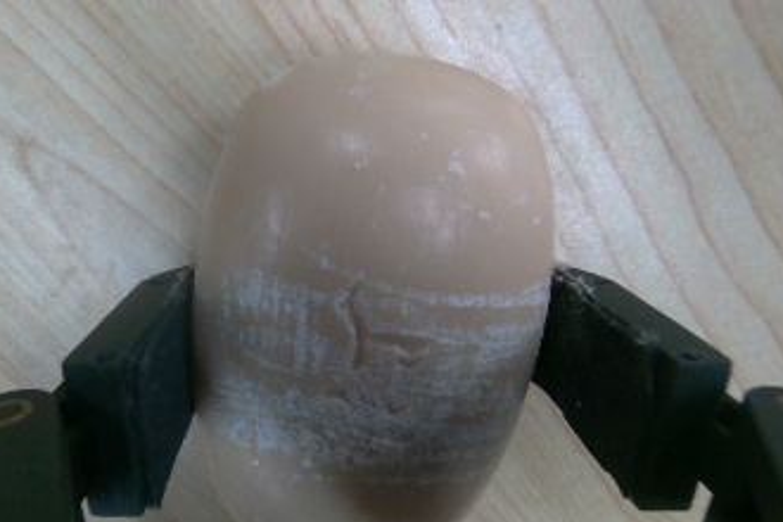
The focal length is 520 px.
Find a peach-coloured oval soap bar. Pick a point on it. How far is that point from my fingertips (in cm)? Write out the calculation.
Where the fingertips would meet: at (383, 314), depth ≈ 11.2 cm
Peach-coloured oval soap bar: at (376, 240), depth ≈ 6.4 cm
Ahead = object depth - fingertip depth = 6.4 - 11.2 = -4.8 cm
Right of the fingertips ≈ -0.5 cm
Down from the fingertips ≈ -1.2 cm
Total distance = sqrt(ahead^2 + right^2 + down^2) = sqrt((-4.8)^2 + (-0.5)^2 + (-1.2)^2) = 5.0 cm
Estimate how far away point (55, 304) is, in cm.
10.1
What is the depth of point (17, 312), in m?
0.102
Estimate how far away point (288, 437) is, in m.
0.073
